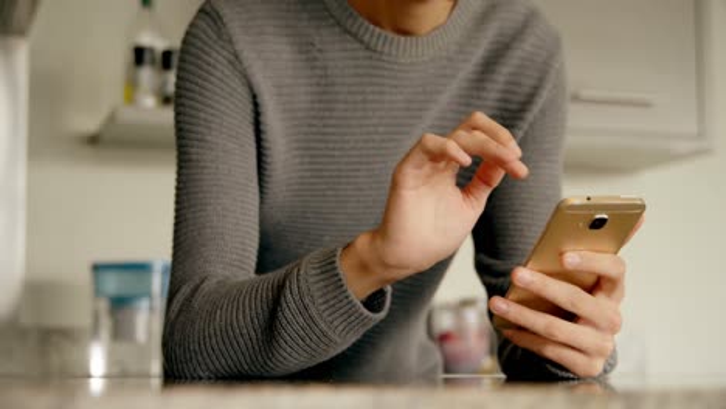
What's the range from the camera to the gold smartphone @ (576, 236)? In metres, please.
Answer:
1.211 metres
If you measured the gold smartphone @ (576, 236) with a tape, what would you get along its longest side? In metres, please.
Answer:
0.140 metres
